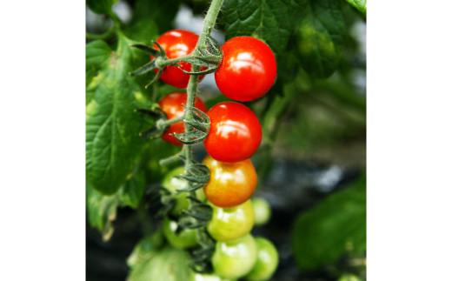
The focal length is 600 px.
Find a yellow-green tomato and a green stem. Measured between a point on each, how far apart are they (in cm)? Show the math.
Yellow-green tomato: at (179, 185), depth ≈ 30.2 cm
Green stem: at (169, 122), depth ≈ 26.1 cm
Offset across the image ≈ 3.1 cm
Depth offset = 30.2 - 26.1 = 4.1 cm
Straight-line distance = √(offset across the image² + depth offset²) = √(3.1² + 4.1²) = 5.1 cm
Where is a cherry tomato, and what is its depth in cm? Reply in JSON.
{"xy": [246, 69], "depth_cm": 23.5}
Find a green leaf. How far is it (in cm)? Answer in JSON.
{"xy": [114, 119], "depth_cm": 29.1}
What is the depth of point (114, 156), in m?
0.293
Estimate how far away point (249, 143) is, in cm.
24.7
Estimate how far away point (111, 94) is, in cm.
29.2
